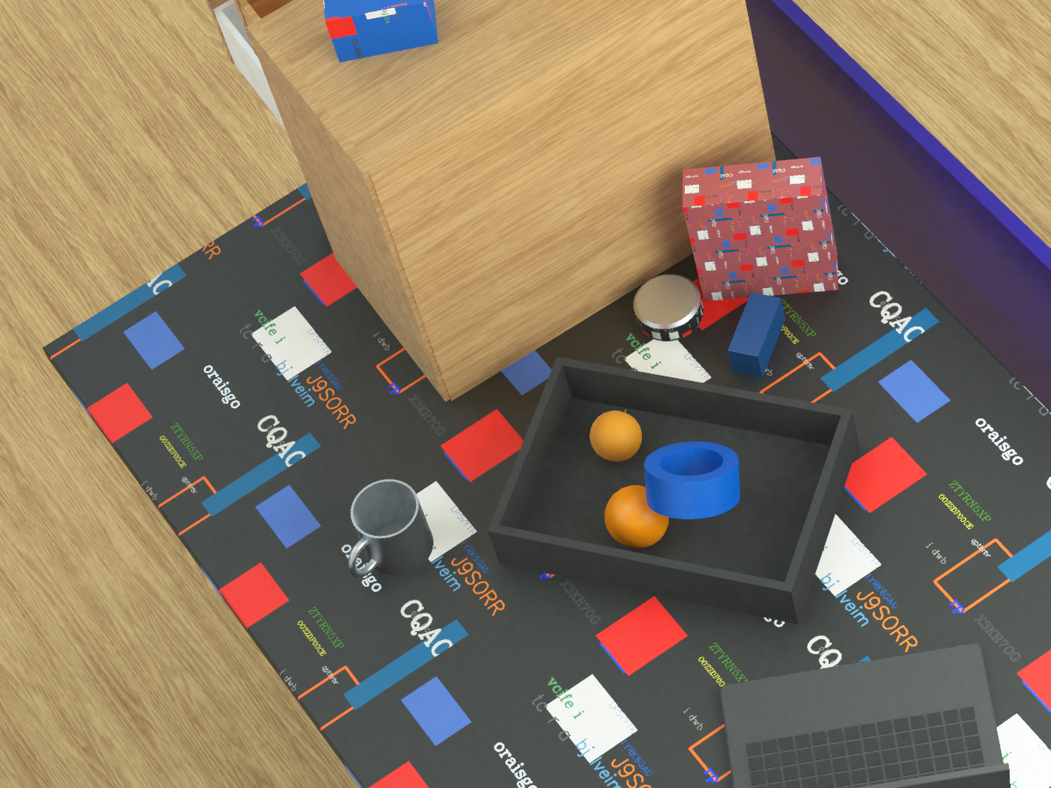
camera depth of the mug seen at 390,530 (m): 3.96
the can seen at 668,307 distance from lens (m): 4.04
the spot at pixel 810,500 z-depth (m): 3.88
